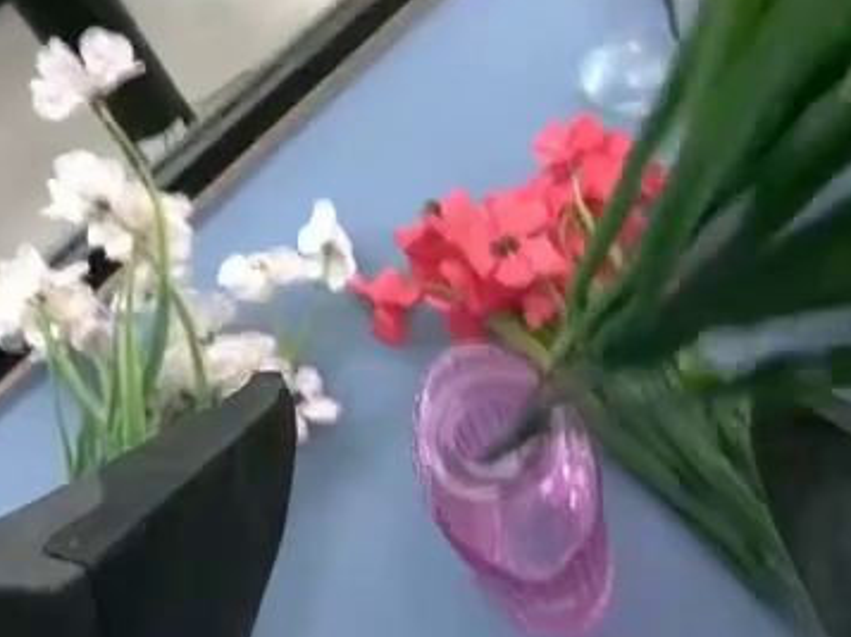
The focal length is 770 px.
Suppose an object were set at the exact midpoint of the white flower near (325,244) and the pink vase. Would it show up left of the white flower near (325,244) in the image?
no
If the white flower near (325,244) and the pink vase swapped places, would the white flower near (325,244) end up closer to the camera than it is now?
yes
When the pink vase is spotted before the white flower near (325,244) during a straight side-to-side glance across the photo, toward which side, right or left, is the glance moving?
left
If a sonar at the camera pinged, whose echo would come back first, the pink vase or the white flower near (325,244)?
the pink vase
